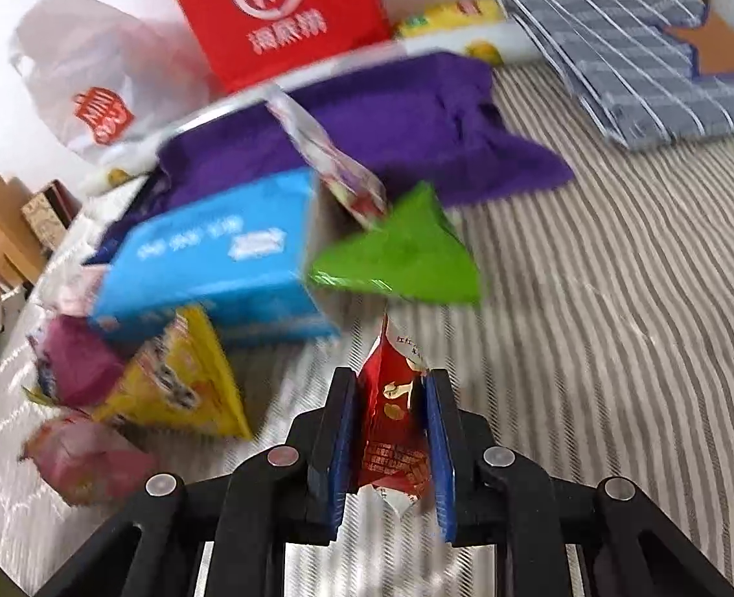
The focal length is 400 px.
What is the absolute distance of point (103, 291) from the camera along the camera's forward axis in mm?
212

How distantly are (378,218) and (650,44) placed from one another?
1.120 ft

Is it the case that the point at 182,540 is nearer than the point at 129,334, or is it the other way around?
the point at 182,540

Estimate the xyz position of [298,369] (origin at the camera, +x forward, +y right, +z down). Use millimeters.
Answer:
(203, -36, 37)

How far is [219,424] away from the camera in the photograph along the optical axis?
18.0 cm

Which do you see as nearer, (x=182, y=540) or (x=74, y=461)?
(x=182, y=540)

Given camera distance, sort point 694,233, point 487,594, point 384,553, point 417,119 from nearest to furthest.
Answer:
point 487,594, point 384,553, point 694,233, point 417,119

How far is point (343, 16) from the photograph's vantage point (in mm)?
364

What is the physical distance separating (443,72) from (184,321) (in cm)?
30.8

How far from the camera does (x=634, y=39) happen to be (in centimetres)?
26.5

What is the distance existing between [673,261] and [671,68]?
22.1 centimetres

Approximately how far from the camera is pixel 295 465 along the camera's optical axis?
7.6 centimetres

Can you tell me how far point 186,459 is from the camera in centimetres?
19.0

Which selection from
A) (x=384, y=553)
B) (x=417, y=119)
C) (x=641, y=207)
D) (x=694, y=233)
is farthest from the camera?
(x=417, y=119)

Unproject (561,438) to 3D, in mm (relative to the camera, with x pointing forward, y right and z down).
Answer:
(142, 78, 58)

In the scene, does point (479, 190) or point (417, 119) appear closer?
point (479, 190)

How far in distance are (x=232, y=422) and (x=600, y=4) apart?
51.8cm

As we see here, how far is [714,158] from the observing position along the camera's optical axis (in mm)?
195

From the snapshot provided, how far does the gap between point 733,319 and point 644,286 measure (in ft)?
0.177

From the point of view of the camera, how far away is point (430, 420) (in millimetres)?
98

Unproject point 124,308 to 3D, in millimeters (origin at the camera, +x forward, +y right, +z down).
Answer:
(195, -137, 7)

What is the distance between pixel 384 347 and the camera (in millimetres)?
119

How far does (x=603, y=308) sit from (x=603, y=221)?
0.062 m
